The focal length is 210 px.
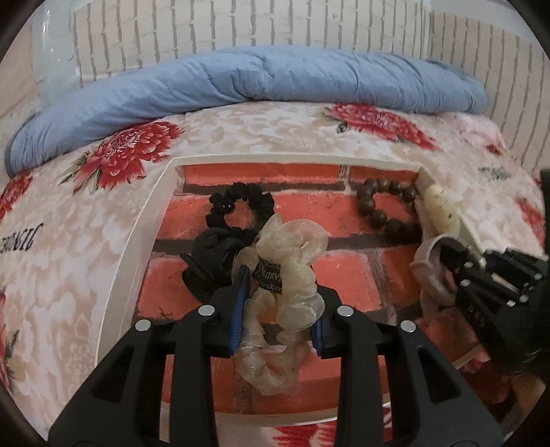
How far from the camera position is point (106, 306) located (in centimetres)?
10.0

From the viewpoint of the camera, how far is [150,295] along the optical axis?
143 millimetres

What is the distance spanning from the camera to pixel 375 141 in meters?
0.332

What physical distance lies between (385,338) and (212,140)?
13.69 inches

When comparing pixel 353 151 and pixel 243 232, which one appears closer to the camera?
pixel 243 232

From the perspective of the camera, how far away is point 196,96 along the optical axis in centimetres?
41.7

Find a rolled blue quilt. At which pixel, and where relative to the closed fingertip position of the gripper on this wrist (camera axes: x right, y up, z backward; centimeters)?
(240, 79), offset (-8.0, 36.1, -28.6)

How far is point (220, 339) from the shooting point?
66 mm

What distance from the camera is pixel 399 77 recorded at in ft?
1.555

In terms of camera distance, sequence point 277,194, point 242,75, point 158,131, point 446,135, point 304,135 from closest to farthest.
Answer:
point 277,194, point 304,135, point 158,131, point 242,75, point 446,135

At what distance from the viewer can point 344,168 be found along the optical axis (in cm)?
24.4

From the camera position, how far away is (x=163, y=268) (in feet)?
0.530

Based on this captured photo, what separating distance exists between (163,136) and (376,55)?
75.3 cm

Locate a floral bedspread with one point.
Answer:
(86,220)

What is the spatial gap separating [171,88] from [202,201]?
1.217ft

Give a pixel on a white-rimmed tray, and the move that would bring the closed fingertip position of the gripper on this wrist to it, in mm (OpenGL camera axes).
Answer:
(161, 192), offset (-117, 62, -66)

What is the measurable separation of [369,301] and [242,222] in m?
0.133

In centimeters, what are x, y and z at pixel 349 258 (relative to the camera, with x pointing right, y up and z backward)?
(6.5, -3.4, -17.5)

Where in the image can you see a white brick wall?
(240, 24)

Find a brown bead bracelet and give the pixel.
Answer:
(382, 206)

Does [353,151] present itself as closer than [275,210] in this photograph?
No

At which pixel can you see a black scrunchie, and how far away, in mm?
(240,206), 213 mm

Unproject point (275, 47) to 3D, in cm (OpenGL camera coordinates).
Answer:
(0.1, 53.2, -50.0)
